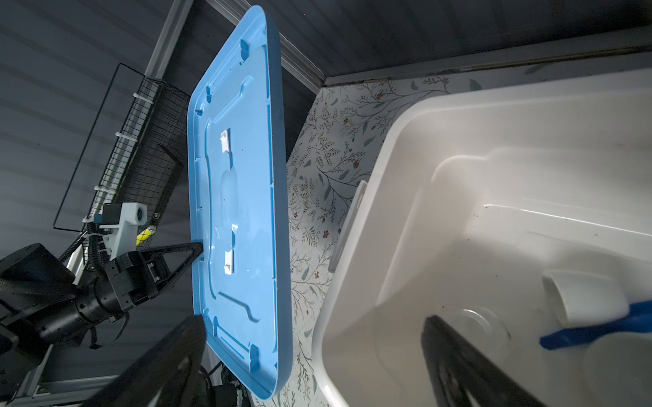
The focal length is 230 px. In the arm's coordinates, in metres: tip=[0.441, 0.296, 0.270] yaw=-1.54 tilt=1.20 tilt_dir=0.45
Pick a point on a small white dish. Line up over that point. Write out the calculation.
Small white dish: at (585, 300)
Spot straight below the gripper: (482, 338)
Offset right in the picture ≈ 0.089 m
Offset up in the picture ≈ 0.021 m
Picture right, in the arm's axes = (cos(yaw), sin(yaw)) = (cos(-1.54), sin(-1.54)) = (0.031, -1.000)
Picture up, in the arm's axes = (-sin(yaw), cos(yaw)) = (1.000, 0.031)
Move = offset right × picture right + offset up × picture up = 0.089 × (0.031, -1.000) + 0.021 × (1.000, 0.031) = (0.024, -0.088) m
Target = tip + move = (0.441, 0.296) + (0.024, -0.088) = (0.465, 0.208) m
Distance to move = √(0.024² + (-0.088)²) = 0.091 m
Lined up already (within 0.02 m)? 0.091 ≥ 0.02, so no
